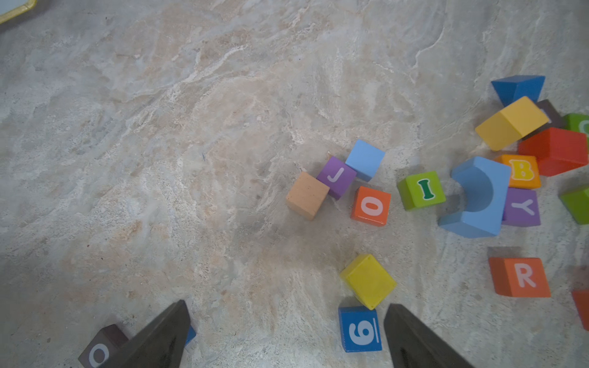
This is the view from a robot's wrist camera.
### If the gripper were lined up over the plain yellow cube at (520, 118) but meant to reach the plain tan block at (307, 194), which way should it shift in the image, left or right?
left

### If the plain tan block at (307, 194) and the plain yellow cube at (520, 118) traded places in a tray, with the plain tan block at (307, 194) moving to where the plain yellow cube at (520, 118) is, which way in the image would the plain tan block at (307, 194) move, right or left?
right

